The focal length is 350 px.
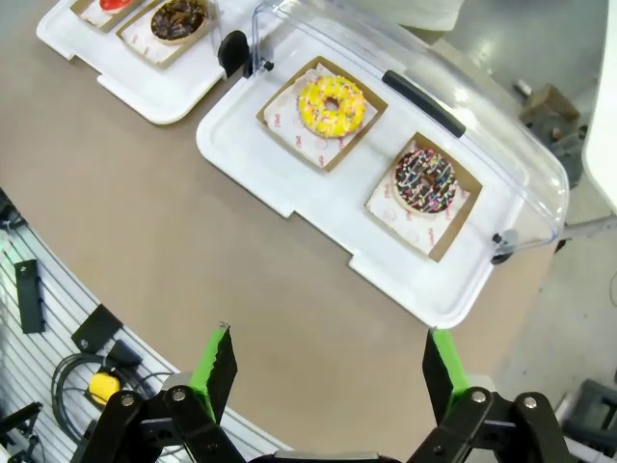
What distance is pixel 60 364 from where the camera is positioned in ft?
1.676

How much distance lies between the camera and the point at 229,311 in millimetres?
428

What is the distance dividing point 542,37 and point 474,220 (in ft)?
5.949

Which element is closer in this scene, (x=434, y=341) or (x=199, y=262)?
(x=434, y=341)

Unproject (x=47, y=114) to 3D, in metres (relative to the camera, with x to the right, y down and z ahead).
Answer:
(-0.433, -0.219, 0.466)

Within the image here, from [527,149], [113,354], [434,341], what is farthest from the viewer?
[113,354]

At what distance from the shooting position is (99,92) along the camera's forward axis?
0.469 metres

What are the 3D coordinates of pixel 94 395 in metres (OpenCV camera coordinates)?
(-0.357, 0.269, 0.500)

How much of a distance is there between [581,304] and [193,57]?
1659 mm

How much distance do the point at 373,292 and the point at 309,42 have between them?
0.372 m

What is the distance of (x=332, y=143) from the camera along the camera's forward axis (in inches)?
18.07

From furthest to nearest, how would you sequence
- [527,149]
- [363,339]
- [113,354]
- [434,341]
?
[113,354] > [363,339] > [527,149] > [434,341]

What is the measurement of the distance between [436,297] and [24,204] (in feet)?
2.102

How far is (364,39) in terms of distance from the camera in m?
0.332

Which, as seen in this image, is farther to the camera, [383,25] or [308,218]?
[308,218]

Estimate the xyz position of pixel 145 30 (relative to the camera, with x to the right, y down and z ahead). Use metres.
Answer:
(-0.260, -0.356, 0.478)

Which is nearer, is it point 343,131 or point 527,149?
point 527,149

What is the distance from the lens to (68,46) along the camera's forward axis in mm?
482

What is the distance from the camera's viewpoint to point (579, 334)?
1.155 metres

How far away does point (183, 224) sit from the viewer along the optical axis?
442 mm

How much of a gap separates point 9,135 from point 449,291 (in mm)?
776

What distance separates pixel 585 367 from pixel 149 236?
5.715ft

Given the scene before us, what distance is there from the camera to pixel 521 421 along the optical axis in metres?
0.076
